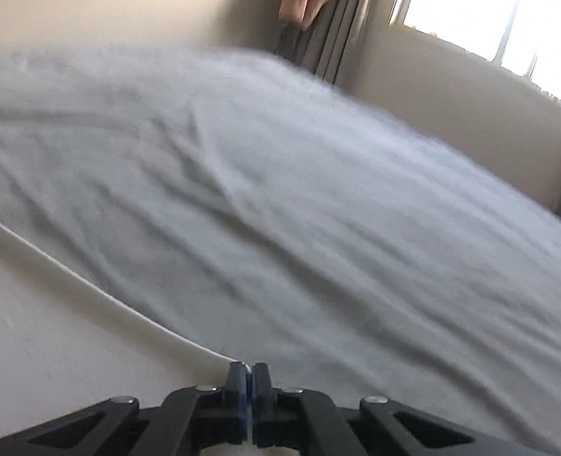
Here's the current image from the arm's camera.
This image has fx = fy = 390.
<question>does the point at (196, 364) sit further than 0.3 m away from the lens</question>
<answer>no</answer>
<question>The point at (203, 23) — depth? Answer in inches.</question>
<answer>75.2 in</answer>
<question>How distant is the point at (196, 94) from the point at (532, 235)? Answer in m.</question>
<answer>0.721 m</answer>
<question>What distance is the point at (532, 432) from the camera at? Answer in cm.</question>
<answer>20.3 cm</answer>
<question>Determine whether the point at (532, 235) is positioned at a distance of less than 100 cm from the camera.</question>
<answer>yes</answer>
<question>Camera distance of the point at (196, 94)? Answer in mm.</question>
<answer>697 mm</answer>
